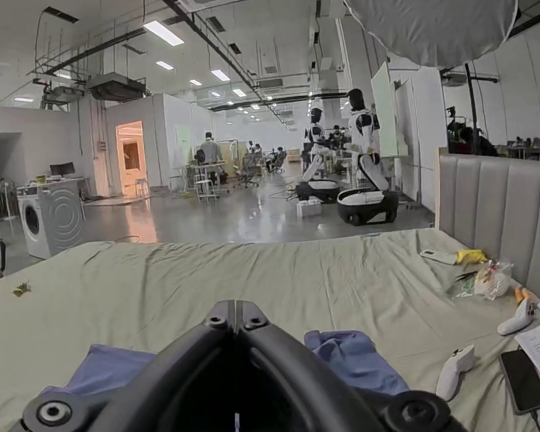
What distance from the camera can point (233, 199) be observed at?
559.8cm

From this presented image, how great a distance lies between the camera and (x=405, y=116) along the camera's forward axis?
11.577 feet

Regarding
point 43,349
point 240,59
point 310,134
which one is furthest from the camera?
point 240,59

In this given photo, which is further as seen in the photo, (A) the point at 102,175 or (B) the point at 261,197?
(A) the point at 102,175

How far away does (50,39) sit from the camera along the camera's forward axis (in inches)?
176.11

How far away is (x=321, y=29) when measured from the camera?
619.5cm

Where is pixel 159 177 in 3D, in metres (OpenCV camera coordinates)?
(-3.200, -1.081, 7.127)

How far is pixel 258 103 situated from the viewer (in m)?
7.313

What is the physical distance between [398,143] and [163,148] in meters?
6.044

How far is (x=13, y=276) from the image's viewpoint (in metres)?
0.800

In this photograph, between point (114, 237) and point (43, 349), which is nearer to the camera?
point (43, 349)

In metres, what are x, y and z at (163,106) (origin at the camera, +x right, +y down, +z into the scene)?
(-2.980, -3.099, 6.635)

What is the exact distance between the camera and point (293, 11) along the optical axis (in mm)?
5884

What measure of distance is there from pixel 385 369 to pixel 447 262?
21.87 inches

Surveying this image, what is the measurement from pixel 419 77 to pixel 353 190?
1677 millimetres

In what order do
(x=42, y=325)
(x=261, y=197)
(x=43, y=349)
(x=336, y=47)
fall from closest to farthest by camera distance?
(x=43, y=349)
(x=42, y=325)
(x=261, y=197)
(x=336, y=47)

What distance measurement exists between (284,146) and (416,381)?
24.408ft

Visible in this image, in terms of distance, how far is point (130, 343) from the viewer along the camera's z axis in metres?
0.533

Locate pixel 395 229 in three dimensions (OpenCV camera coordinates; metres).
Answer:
(1.362, 0.161, 2.693)

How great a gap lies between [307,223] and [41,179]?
125.10 inches

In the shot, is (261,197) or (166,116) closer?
(261,197)

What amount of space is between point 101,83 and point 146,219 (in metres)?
4.345

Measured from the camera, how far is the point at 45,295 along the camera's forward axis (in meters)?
0.695
